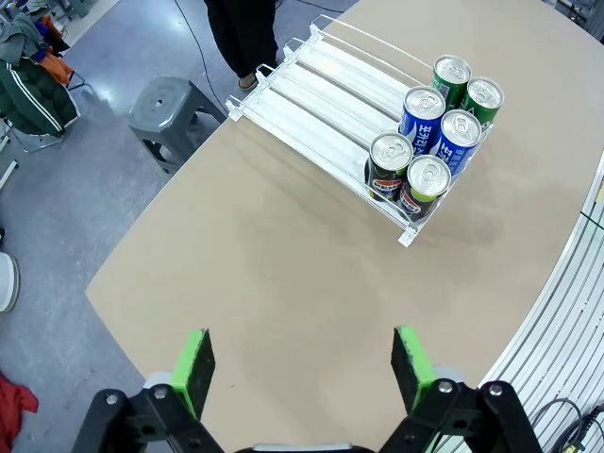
**Next: the spot at (179, 142) or the dispenser at (322, 89), which is closer to the camera?**
The dispenser at (322, 89)

**Depth of the spot at (63, 27) from the viewer?**
2.334 m

**From this vantage point, how far off is the spot at (125, 50)?**
1.993 m

**If I drew a straight line from the dispenser at (322, 89) to the spot at (420, 81), how long would it be?**
0.178 m

**Between the spot at (335, 198) and the spot at (177, 428), which is nearer the lens?**
The spot at (177, 428)

**Where along the depth axis is the spot at (81, 232), counting from the camera?**
1.611 m

**From this vantage point, how far off is the spot at (420, 81)?**
0.543 m

**Could you work out the distance between the spot at (179, 142) and the spot at (125, 50)?**
1.442 m

